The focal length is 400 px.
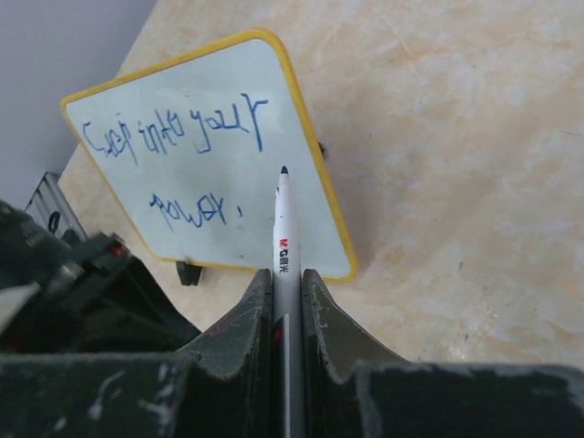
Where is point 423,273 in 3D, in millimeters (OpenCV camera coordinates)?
(112, 46, 337)

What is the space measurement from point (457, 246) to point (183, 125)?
250mm

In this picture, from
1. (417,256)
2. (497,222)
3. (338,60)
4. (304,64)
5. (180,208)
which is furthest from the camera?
(304,64)

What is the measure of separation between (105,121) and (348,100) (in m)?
0.25

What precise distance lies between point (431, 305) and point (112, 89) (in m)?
0.34

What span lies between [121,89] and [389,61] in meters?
0.26

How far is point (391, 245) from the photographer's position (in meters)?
0.36

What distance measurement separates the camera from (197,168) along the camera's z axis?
0.36 m

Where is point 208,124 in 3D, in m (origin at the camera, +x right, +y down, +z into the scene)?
(-0.067, -0.076, 0.325)

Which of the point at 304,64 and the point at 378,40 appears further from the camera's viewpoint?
the point at 304,64

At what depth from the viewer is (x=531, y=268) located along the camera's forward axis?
0.29m

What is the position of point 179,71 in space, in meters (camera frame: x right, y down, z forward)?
(-0.086, -0.113, 0.309)

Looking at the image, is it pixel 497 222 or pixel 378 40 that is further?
pixel 378 40

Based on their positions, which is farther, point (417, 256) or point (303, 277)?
point (417, 256)

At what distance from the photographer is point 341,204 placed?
40.2 centimetres

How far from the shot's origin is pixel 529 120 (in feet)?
1.04

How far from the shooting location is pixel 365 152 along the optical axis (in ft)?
1.32

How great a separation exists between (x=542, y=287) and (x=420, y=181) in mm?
130

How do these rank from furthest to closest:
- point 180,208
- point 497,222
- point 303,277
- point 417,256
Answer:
point 180,208, point 417,256, point 497,222, point 303,277

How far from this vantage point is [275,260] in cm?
14.4

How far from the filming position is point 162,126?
35.6 centimetres

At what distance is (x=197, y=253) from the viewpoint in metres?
0.45

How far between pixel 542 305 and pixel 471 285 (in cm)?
5.0
